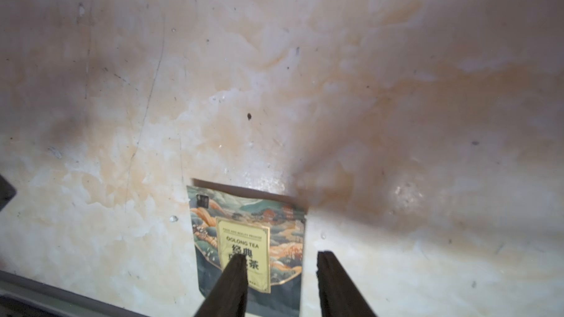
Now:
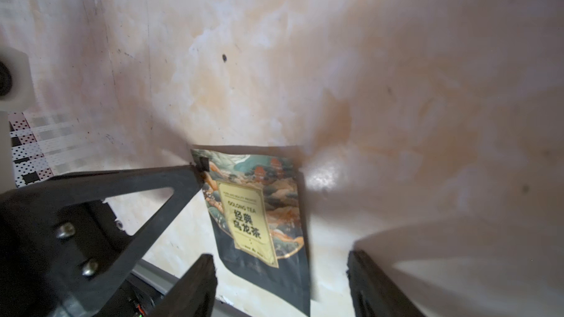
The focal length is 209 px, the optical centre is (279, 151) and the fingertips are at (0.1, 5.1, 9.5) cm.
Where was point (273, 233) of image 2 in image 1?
[272, 264]
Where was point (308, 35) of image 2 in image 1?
[331, 123]
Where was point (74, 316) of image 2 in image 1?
out of view
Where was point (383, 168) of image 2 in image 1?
[371, 221]
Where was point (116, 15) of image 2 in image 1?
[113, 35]
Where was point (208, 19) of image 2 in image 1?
[238, 82]
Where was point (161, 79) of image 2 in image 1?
[163, 113]
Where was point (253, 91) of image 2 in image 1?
[273, 148]
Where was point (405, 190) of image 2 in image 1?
[383, 237]
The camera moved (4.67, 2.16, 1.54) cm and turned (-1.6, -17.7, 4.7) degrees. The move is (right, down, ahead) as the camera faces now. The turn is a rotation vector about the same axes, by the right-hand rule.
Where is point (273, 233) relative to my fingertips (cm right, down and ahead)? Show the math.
Same point in image 1: (272, 264)
Lens distortion: small
Without the rotation = (272, 264) rotated by (1.6, 17.7, -4.7) degrees = (347, 259)
Shift in x = 347 - 273 = 74 px
Pixels from centre = 347 - 279 = 68 px
Depth = (focal length * move right - pixels from centre * move ahead) / shift = (209 * 4.67 - 68 * 1.54) / 74 = (976.03 - 104.72) / 74 = 871.31 / 74 = 11.8 cm
Right of the camera ~ -0.3 cm
Down from the camera ~ 4.3 cm
Offset = (right, down, depth) - fingertips = (-0.3, 4.3, 11.8) - (0.1, 5.1, 9.5) = (-0.4, -0.8, 2.3) cm
Between the fingers? no
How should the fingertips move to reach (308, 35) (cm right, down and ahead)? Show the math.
Same point in image 1: (331, 123)
Lens distortion: small
Without the rotation = (331, 123) rotated by (1.6, 17.7, -4.7) degrees = (405, 105)
Shift in x = 405 - 308 = 97 px
Pixels from centre = 405 - 279 = 126 px
Depth = (focal length * move right - pixels from centre * move ahead) / shift = (209 * 4.67 - 126 * 1.54) / 97 = (976.03 - 194.04) / 97 = 781.99 / 97 = 8.1 cm
Right of the camera ~ 1.1 cm
Down from the camera ~ -4.2 cm
Offset = (right, down, depth) - fingertips = (1.1, -4.2, 8.1) - (0.1, 5.1, 9.5) = (1.0, -9.3, -1.4) cm
Between the fingers? no
